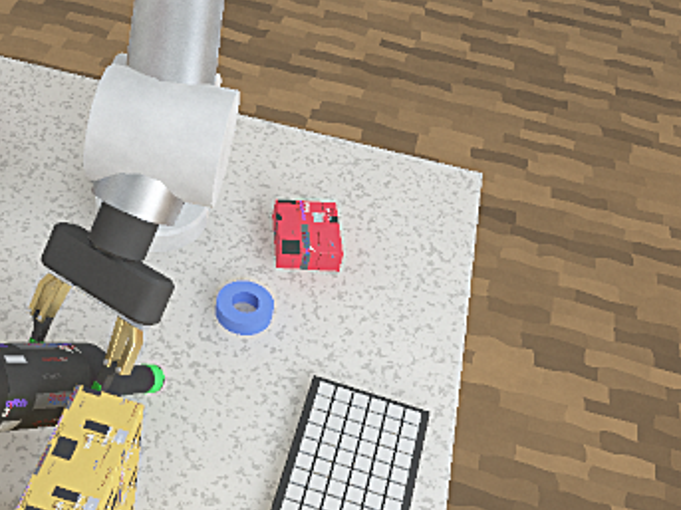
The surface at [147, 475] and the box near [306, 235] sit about 0.37 meters from each other.
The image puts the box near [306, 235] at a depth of 1.29 meters.
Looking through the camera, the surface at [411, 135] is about 2.87 meters away.
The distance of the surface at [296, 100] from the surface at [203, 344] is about 1.78 meters.
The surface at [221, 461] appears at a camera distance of 1.09 meters.
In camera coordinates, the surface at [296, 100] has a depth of 2.89 meters.
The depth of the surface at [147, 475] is 1.06 meters.
